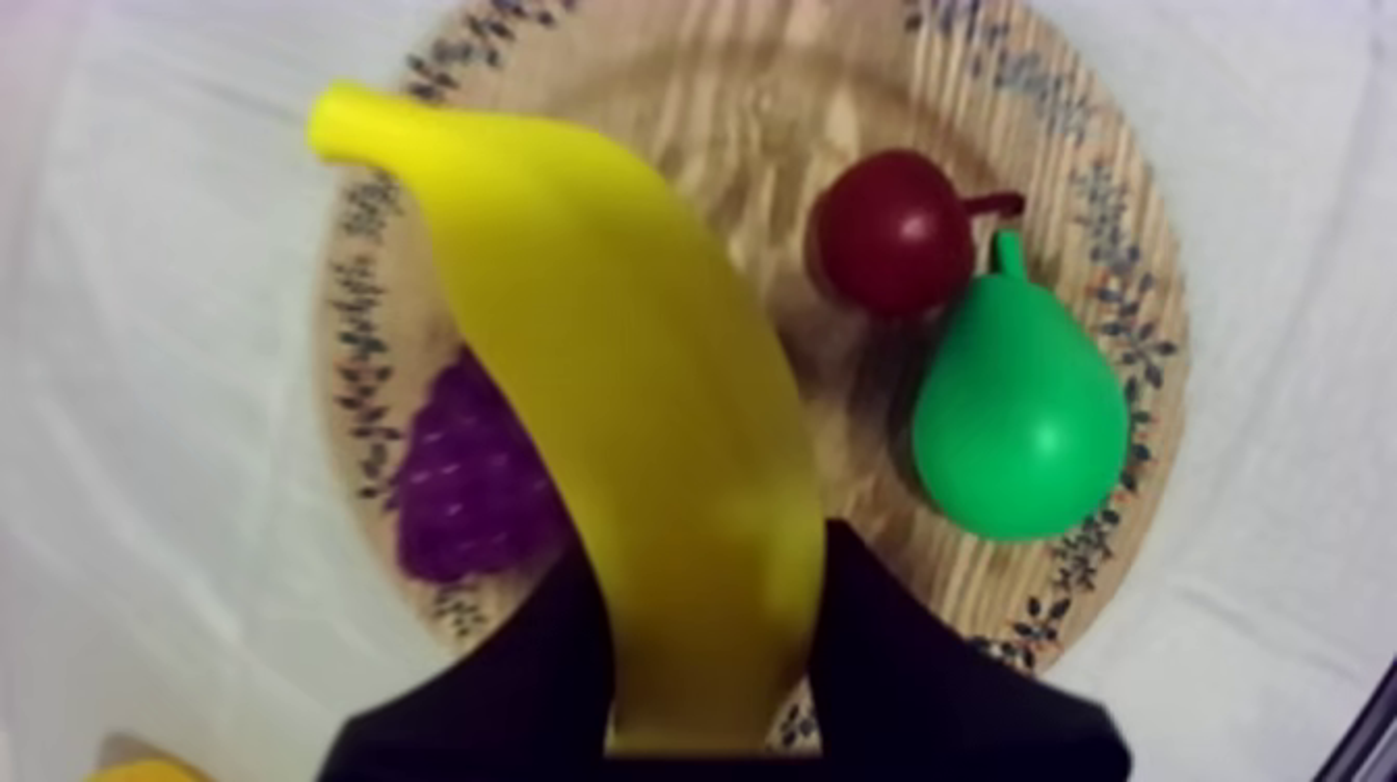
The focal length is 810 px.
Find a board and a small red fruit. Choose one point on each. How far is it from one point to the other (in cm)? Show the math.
Board: pixel (1140, 238), depth: about 24.5 cm
Small red fruit: pixel (894, 227), depth: about 22.7 cm
Difference across the image: about 9.6 cm
Depth difference = 24.5 - 22.7 = 1.8 cm
Straight-line distance = sqrt(difference across the image^2 + depth difference^2) = sqrt(9.6^2 + 1.8^2) = 9.8 cm
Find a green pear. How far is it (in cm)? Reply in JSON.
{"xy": [1017, 406], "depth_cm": 21.4}
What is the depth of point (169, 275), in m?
0.318
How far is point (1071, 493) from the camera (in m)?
0.212
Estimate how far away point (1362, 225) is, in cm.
23.7
